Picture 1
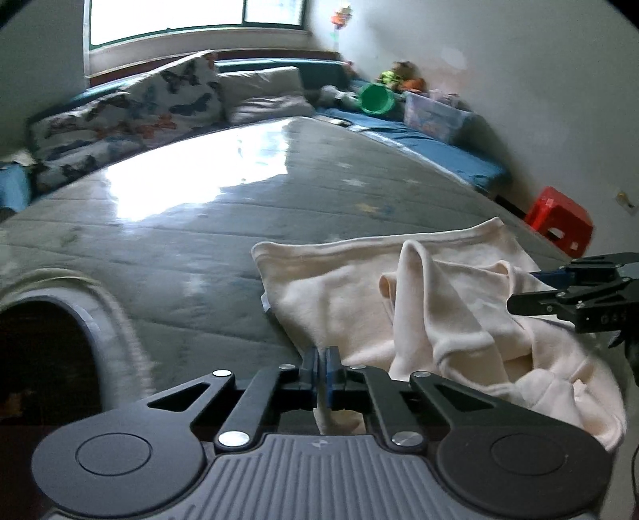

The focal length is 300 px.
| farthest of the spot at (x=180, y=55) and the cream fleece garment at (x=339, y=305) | The spot at (x=180, y=55). |
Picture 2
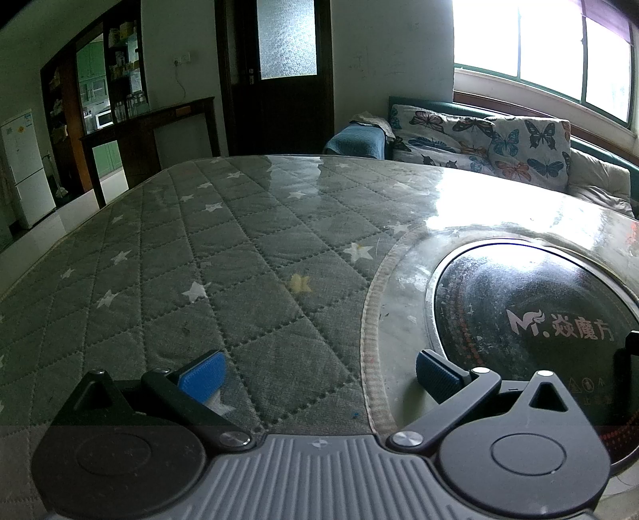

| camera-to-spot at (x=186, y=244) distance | 10 inches. |
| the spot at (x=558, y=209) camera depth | 13 inches. |
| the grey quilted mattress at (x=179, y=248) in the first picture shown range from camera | 9 inches. |
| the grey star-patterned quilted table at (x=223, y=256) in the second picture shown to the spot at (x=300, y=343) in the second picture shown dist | 5 inches. |
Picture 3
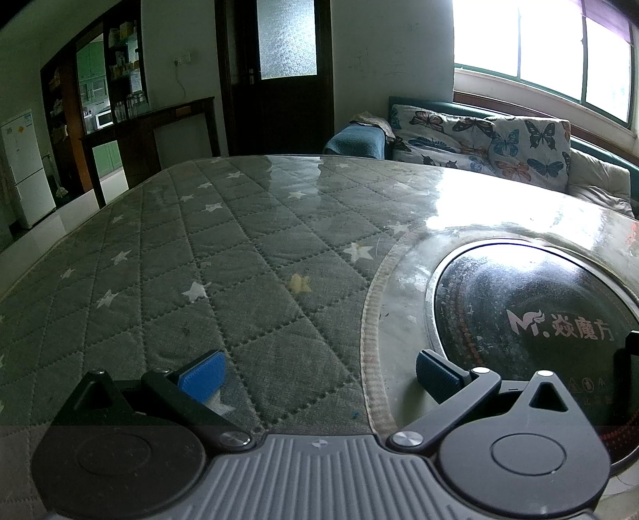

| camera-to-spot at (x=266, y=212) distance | 12 inches. |
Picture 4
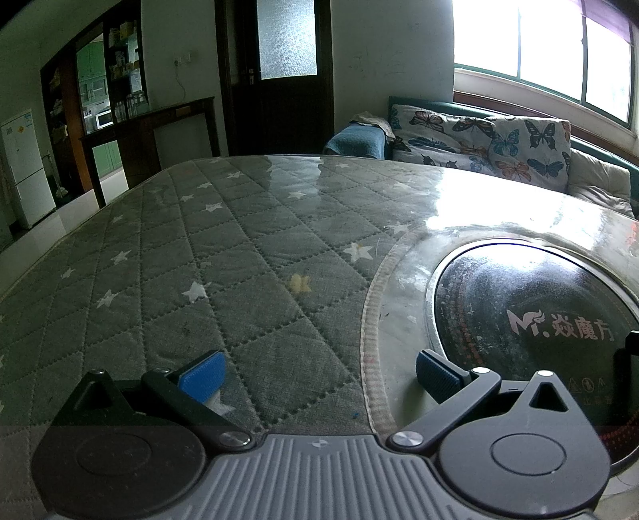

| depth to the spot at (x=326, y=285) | 8 inches. |
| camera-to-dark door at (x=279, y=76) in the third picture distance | 78 inches. |
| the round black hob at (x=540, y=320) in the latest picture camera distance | 7 inches. |
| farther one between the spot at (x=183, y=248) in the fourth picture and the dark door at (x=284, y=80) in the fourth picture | The dark door at (x=284, y=80) in the fourth picture. |
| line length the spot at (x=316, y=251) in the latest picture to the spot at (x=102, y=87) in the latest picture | 192 inches. |
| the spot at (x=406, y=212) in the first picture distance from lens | 13 inches. |
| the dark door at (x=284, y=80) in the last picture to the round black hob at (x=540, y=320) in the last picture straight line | 94 inches. |
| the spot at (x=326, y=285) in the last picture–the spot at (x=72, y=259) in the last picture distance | 12 inches. |
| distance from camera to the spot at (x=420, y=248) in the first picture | 7 inches. |
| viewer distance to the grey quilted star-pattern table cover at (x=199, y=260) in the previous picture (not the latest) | 10 inches. |
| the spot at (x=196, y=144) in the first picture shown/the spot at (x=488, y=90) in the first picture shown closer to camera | The spot at (x=196, y=144) in the first picture shown. |
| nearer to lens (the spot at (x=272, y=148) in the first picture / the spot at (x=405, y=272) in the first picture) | The spot at (x=405, y=272) in the first picture. |
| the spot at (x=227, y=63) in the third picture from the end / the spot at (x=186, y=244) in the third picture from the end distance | 88 inches. |
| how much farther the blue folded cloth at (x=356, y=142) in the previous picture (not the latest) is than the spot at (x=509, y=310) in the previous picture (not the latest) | 37 inches. |
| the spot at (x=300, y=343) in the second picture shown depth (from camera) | 7 inches. |
